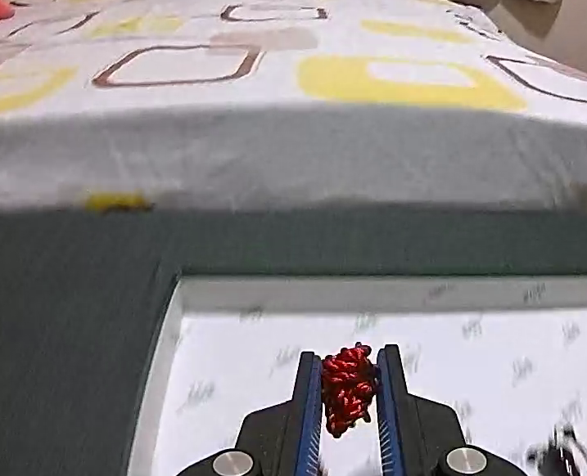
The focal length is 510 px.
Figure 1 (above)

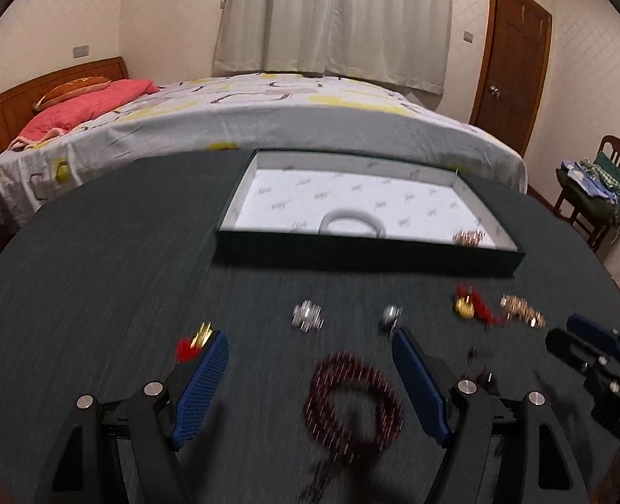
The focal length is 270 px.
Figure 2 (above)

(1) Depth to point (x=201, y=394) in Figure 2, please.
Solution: 7.7 cm
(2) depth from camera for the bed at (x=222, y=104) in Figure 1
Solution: 49.6 cm
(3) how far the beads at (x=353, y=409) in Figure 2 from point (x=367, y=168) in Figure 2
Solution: 33.9 cm
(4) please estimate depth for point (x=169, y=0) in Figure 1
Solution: 122.8 cm
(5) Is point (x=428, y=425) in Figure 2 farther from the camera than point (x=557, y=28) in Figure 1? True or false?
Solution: False
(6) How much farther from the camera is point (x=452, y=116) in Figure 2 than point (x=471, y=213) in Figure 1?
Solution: 126.5 cm
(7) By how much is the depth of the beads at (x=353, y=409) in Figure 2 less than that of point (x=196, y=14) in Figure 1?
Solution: 88.9 cm
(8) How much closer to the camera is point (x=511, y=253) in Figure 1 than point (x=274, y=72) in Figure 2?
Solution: 109.5 cm
